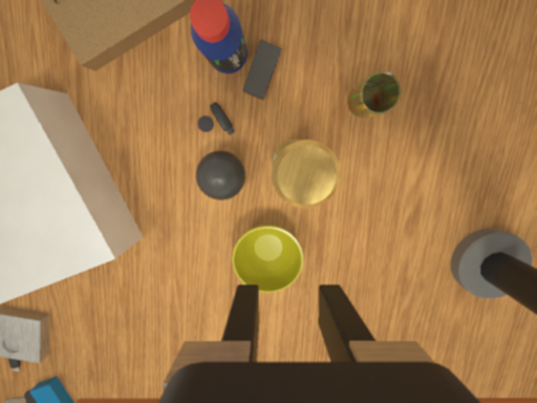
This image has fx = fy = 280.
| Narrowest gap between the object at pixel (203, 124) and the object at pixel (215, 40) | 5 cm |
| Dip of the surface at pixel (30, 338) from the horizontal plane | 0 deg |
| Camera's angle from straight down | 13 deg |
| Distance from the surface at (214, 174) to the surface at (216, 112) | 8 cm |
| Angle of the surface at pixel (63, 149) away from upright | 0 deg |
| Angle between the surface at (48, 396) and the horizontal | 1 deg |
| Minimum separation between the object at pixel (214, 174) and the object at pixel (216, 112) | 2 cm |
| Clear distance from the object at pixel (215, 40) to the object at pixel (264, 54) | 1 cm |
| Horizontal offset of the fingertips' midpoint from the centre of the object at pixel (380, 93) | 16 cm |
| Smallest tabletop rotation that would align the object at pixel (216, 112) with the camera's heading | 37 deg |
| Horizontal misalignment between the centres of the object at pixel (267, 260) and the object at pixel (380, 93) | 21 cm |
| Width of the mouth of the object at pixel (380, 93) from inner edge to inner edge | 4 cm |
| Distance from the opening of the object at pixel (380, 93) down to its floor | 4 cm |
